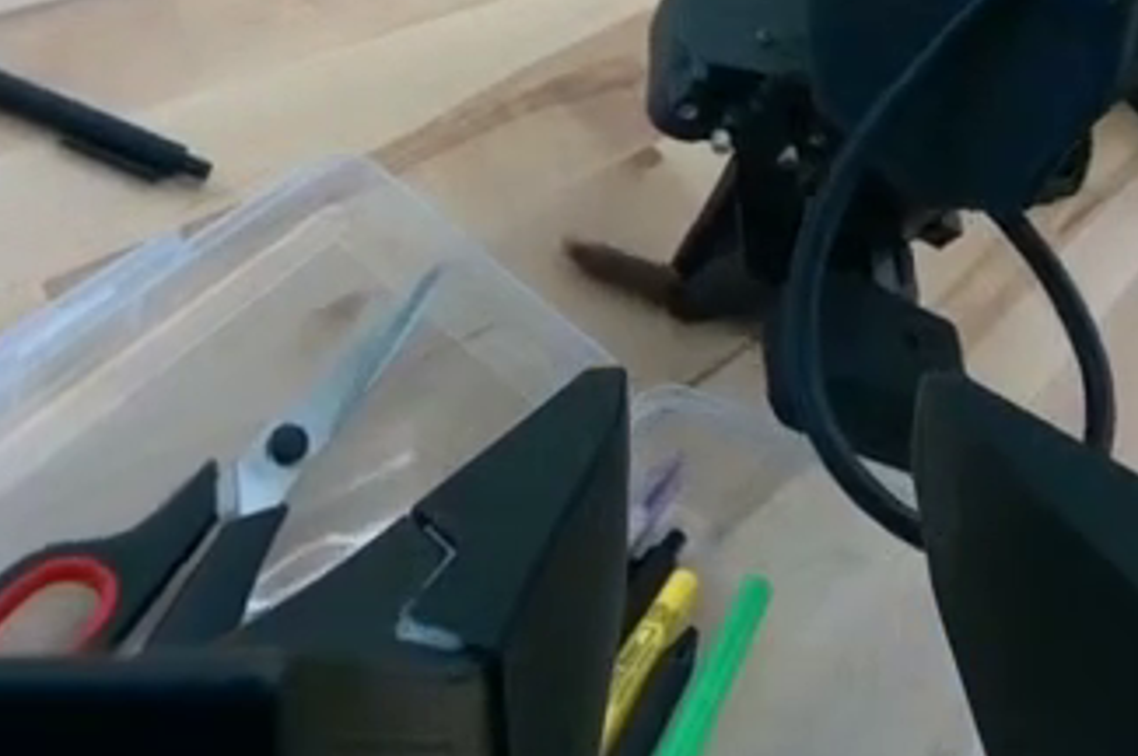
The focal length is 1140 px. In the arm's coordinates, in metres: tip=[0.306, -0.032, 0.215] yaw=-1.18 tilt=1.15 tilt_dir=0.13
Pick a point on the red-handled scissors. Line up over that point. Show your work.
Red-handled scissors: pixel (222, 509)
Where the gripper would land: below the image
Offset right in the image ~ -0.022 m
Offset up in the image ~ 0.084 m
Image right, in the arm's axes = (cos(yaw), sin(yaw)) = (cos(-1.18), sin(-1.18)) = (0.381, -0.925)
Image up, in the arm's axes = (-sin(yaw), cos(yaw)) = (0.925, 0.381)
Move = offset right * image right + offset up * image up = -0.022 * (0.381, -0.925) + 0.084 * (0.925, 0.381) = (0.069, 0.052) m
New position = tip + move = (0.306, -0.032) + (0.069, 0.052) = (0.375, 0.020) m
Distance to move = sqrt(0.069**2 + 0.052**2) = 0.086 m
Lined up before moving (within 0.02 m)? 0.086 >= 0.02, so no
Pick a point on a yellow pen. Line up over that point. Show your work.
Yellow pen: pixel (667, 617)
Where the gripper would land: below the image
Offset right in the image ~ 0.099 m
Offset up in the image ~ 0.072 m
Image right, in the arm's axes = (cos(yaw), sin(yaw)) = (cos(-1.18), sin(-1.18)) = (0.381, -0.925)
Image up, in the arm's axes = (-sin(yaw), cos(yaw)) = (0.925, 0.381)
Move = offset right * image right + offset up * image up = 0.099 * (0.381, -0.925) + 0.072 * (0.925, 0.381) = (0.104, -0.064) m
New position = tip + move = (0.306, -0.032) + (0.104, -0.064) = (0.410, -0.096) m
Distance to move = sqrt(0.104**2 + (-0.064)**2) = 0.122 m
Lined up before moving (within 0.02 m)? 0.122 >= 0.02, so no
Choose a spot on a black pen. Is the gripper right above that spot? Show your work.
Black pen: pixel (96, 134)
Where the gripper would land: below the image
Offset right in the image ~ -0.088 m
Offset up in the image ~ 0.193 m
Image right, in the arm's axes = (cos(yaw), sin(yaw)) = (cos(-1.18), sin(-1.18)) = (0.381, -0.925)
Image up, in the arm's axes = (-sin(yaw), cos(yaw)) = (0.925, 0.381)
Move = offset right * image right + offset up * image up = -0.088 * (0.381, -0.925) + 0.193 * (0.925, 0.381) = (0.145, 0.155) m
New position = tip + move = (0.306, -0.032) + (0.145, 0.155) = (0.451, 0.123) m
Distance to move = sqrt(0.145**2 + 0.155**2) = 0.212 m
Lined up (within 0.02 m)? 0.212 >= 0.02, so no
